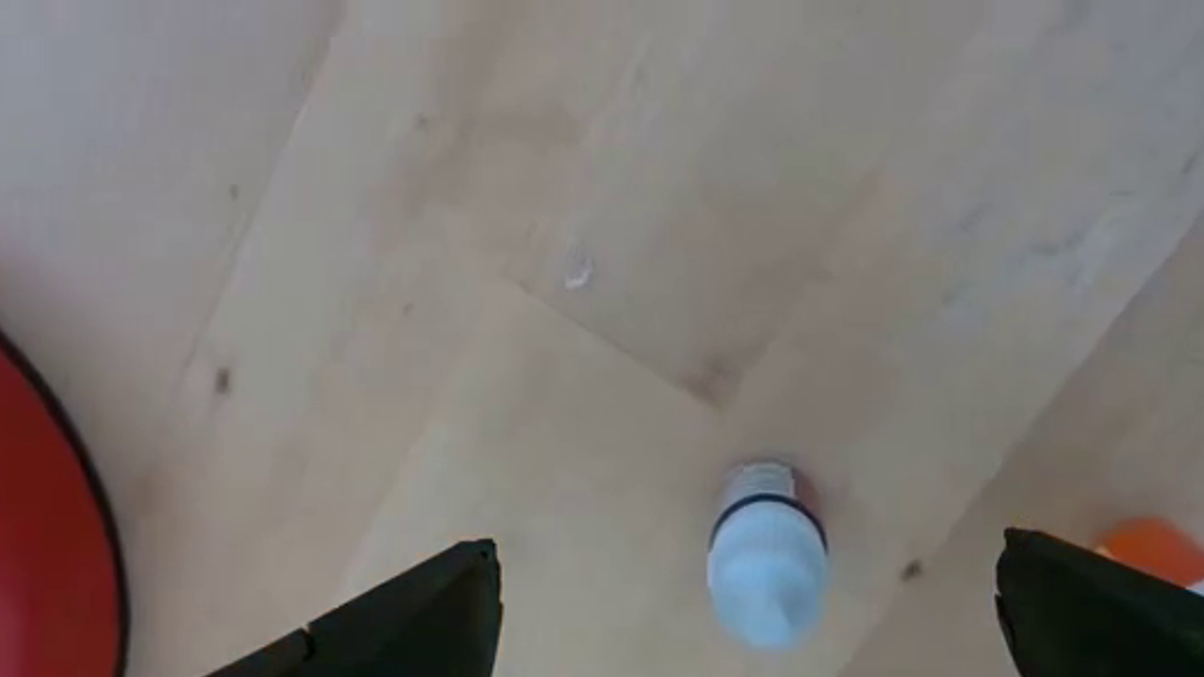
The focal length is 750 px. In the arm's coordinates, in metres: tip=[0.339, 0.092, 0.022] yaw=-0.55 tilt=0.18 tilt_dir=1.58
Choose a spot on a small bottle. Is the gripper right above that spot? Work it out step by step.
Small bottle: pixel (763, 549)
Spot straight below the gripper: (744, 551)
Error right in the image: about 0.003 m
Error up in the image: about 0.003 m
Image right, in the arm's axes = (cos(yaw), sin(yaw)) = (cos(-0.55), sin(-0.55)) = (0.853, -0.523)
Image up, in the arm's axes = (-sin(yaw), cos(yaw)) = (0.523, 0.853)
Move = error right * image right + error up * image up = 0.003 * (0.853, -0.523) + 0.003 * (0.523, 0.853) = (0.004, 0.001) m
New position = tip + move = (0.339, 0.092) + (0.004, 0.001) = (0.343, 0.093) m
Distance to move = sqrt(0.004^2 + 0.001^2) = 0.004 m
Lined up (within 0.02 m)? 0.004 < 0.02, so yes
